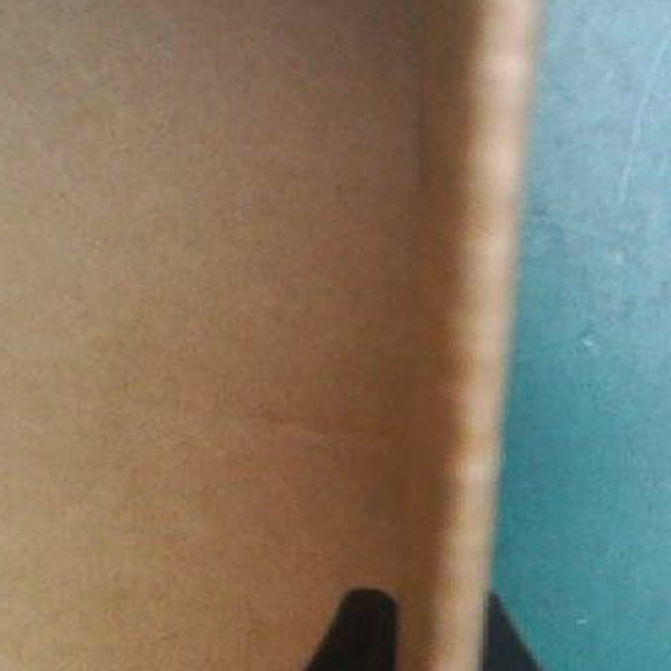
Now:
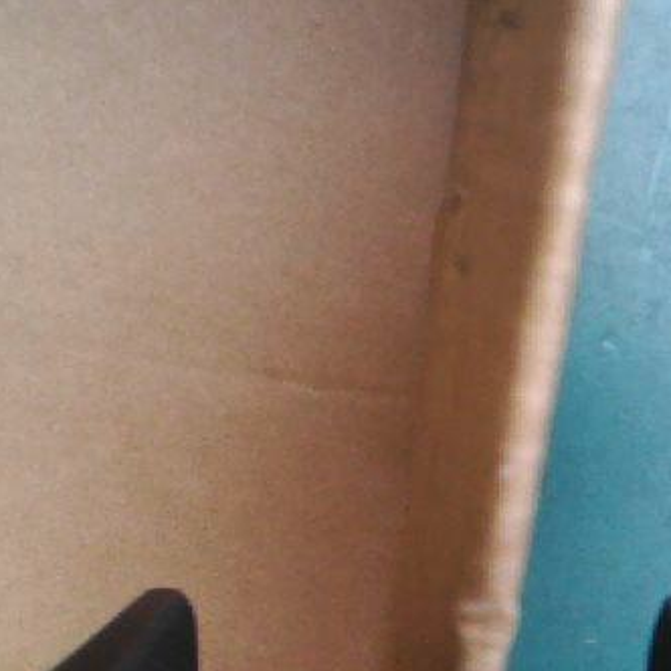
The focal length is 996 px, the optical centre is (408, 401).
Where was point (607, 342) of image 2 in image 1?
[586, 340]
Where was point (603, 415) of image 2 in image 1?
[585, 406]
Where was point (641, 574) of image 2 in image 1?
[627, 554]
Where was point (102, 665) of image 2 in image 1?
on the gripper
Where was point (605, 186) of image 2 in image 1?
[579, 197]
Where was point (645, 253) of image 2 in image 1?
[618, 256]
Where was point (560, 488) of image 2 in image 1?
[549, 474]
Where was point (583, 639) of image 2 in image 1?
[575, 617]
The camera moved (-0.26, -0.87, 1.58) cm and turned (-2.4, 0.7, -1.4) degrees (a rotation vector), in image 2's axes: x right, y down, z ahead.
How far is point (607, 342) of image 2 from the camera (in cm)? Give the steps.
Same point in image 1: (586, 340)
Lens distortion: small
Corrected for the turn = (586, 340) rotated by (2.4, -0.7, 1.4) degrees = (576, 302)
Parallax in y = 302 - 342 = -40 px
Pixels from centre = 302 - 401 = -99 px
Depth = (focal length * move down - pixels from centre * move ahead) / parallax = (996 * (-0.87) - (-99) * 1.58) / (-40) = (-866.52 - (-156.42)) / (-40) = -710.1 / (-40) = 17.8 cm
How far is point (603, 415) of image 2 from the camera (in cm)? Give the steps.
Same point in image 1: (585, 406)
Lens distortion: small
Corrected for the turn = (585, 406) rotated by (2.4, -0.7, 1.4) degrees = (573, 368)
Parallax in y = 368 - 415 = -47 px
Pixels from centre = 368 - 401 = -33 px
Depth = (focal length * move down - pixels from centre * move ahead) / parallax = (996 * (-0.87) - (-33) * 1.58) / (-47) = (-866.52 - (-52.14)) / (-47) = -814.38 / (-47) = 17.3 cm
